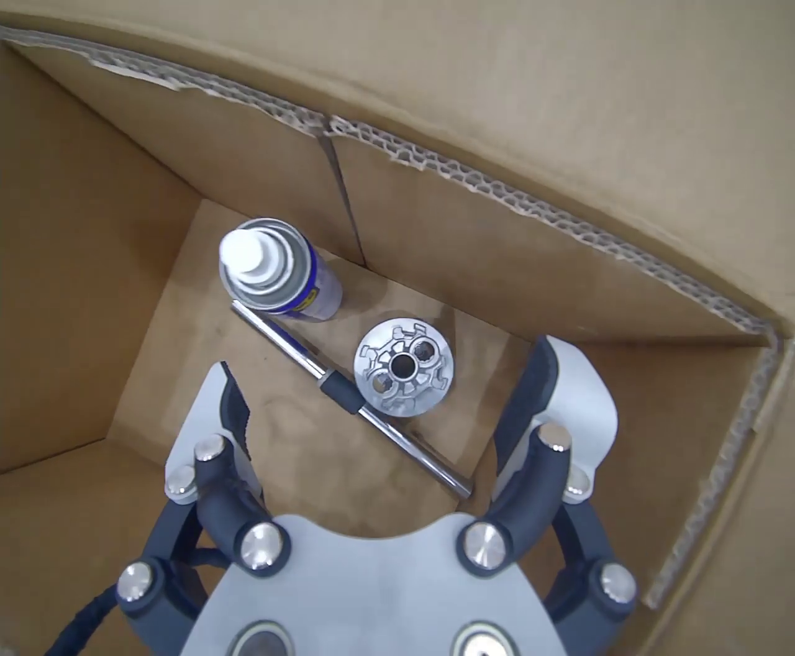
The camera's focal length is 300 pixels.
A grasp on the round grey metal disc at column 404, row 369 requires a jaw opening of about 7.0 centimeters.
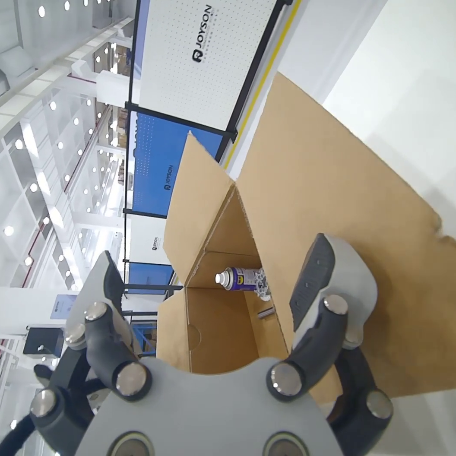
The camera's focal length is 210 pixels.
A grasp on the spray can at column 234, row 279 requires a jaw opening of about 4.0 centimeters.
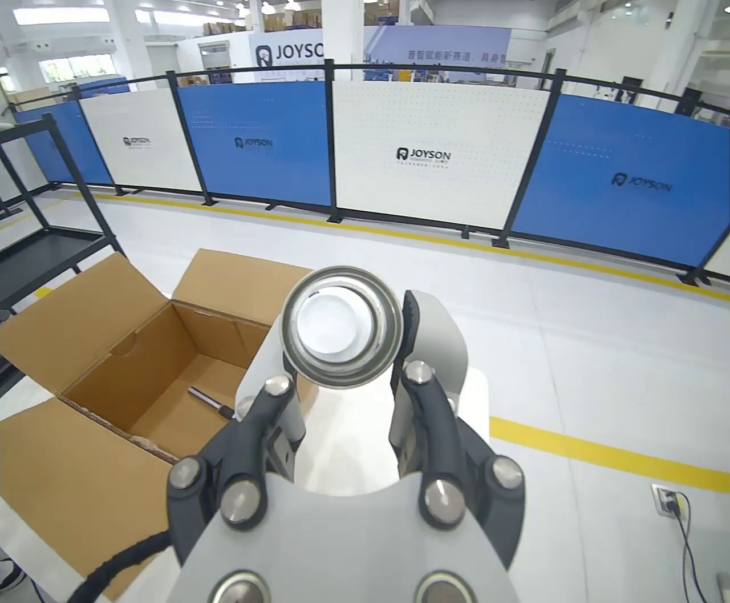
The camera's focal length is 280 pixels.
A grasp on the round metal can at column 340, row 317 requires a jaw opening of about 4.2 centimeters.
